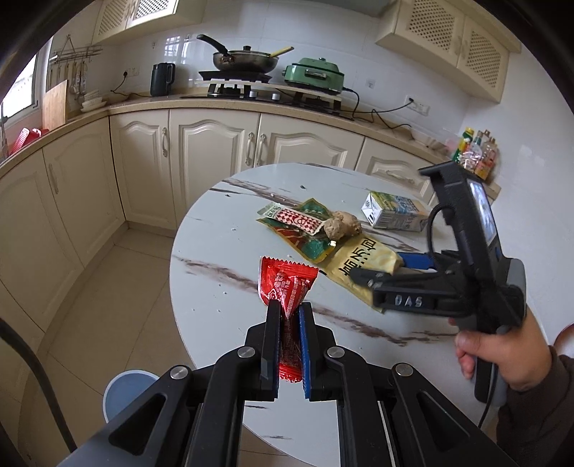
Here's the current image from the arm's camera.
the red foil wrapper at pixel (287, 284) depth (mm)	129
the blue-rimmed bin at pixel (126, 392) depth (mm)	525
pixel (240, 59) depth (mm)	768
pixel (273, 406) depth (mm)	153
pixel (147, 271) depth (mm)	1097
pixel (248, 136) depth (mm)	877
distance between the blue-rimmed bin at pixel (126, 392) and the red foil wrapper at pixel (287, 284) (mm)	824
